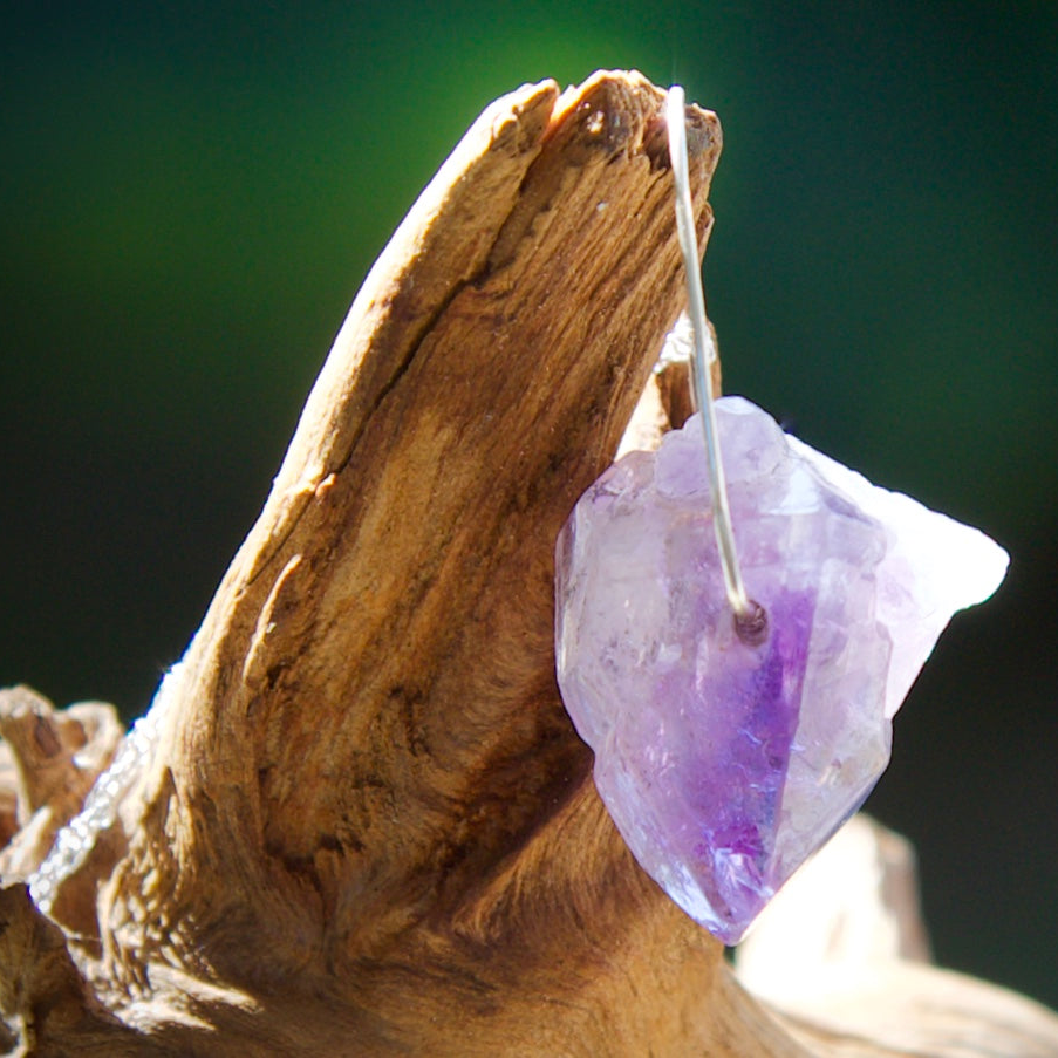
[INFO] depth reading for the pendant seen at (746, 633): 12.4 centimeters.
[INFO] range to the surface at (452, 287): 12.8 centimeters.
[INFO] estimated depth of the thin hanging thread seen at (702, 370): 12.3 centimeters.
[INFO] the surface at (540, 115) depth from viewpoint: 12.5 centimeters.
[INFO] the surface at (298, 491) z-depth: 13.1 centimeters.
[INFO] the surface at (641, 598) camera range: 12.7 centimeters.
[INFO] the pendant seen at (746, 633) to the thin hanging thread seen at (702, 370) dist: 1.5 centimeters.
